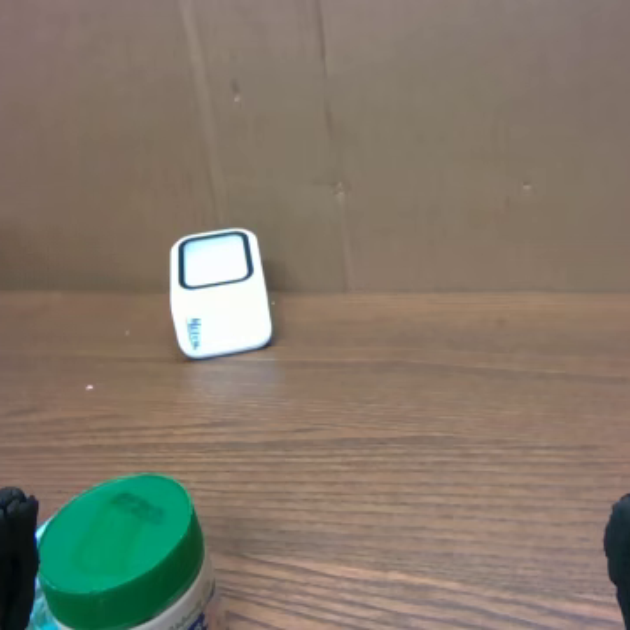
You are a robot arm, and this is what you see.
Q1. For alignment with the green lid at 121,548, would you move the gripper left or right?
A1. Left

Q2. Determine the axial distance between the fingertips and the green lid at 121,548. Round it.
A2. 10 cm

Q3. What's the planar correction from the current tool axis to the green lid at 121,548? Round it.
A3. 9 cm to the left / 11 cm down

